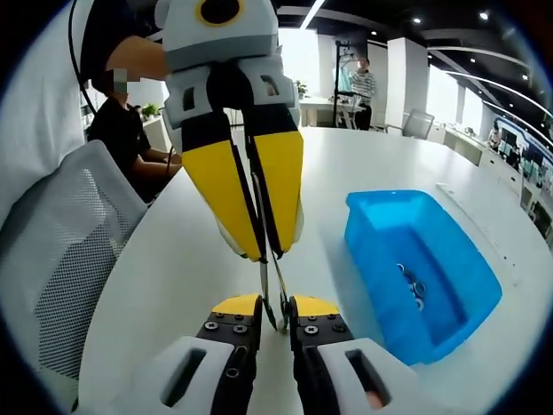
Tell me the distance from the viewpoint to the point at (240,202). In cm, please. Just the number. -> 6.4
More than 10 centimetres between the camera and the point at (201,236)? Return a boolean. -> True
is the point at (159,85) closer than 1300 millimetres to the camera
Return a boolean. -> False
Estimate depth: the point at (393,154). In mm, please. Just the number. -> 444
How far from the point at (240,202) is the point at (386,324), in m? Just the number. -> 0.139
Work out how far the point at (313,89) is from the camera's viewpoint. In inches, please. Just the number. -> 136.3
